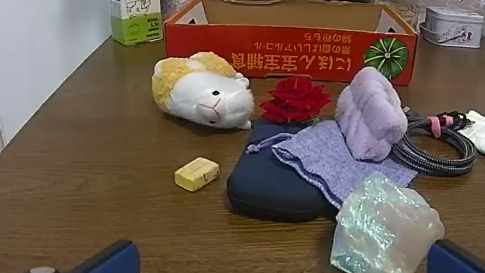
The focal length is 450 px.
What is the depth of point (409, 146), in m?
0.384
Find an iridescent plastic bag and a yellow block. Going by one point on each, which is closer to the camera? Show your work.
Iridescent plastic bag: at (380, 235), depth ≈ 24.0 cm
Yellow block: at (197, 173), depth ≈ 34.5 cm
Depths: 24.0 < 34.5
Closer to the camera: iridescent plastic bag
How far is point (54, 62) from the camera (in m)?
0.892
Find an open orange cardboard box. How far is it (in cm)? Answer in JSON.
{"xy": [290, 43], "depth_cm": 55.6}
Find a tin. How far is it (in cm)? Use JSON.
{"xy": [459, 25], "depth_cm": 78.8}
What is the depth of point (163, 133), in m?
0.431
